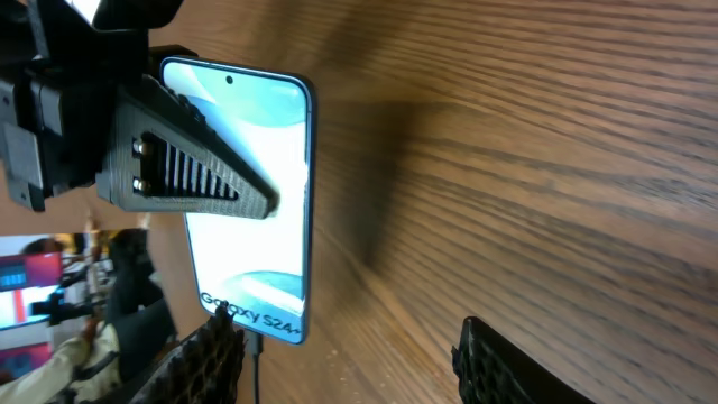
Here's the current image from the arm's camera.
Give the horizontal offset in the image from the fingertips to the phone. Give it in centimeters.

4.3 cm left.

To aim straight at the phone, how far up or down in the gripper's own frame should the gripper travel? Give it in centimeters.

4.5 cm up.

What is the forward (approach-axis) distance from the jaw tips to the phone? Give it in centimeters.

8.5 cm.

